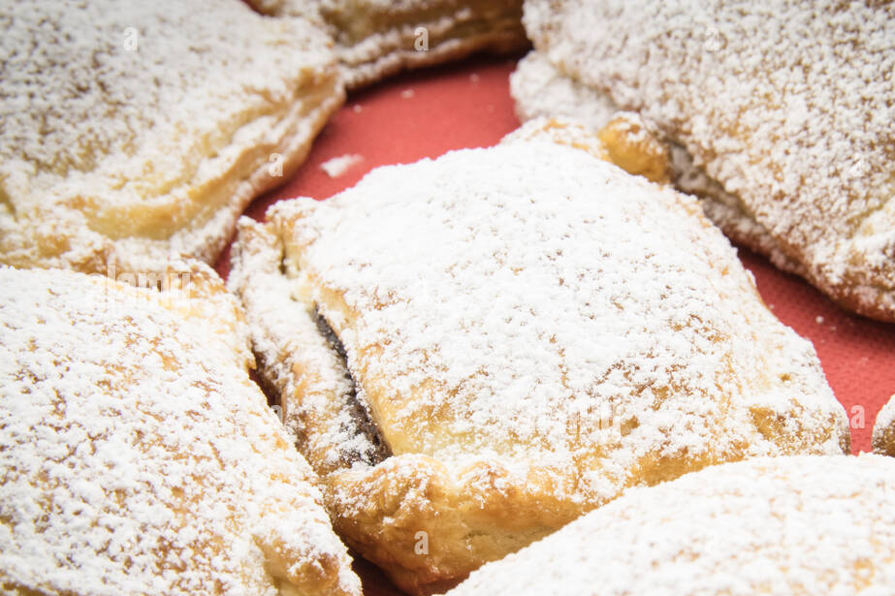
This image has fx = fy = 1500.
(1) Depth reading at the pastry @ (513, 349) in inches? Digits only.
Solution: 8.6
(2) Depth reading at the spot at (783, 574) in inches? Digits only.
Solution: 7.2
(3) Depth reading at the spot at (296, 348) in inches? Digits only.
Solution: 9.4
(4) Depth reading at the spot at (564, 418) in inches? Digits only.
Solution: 8.5
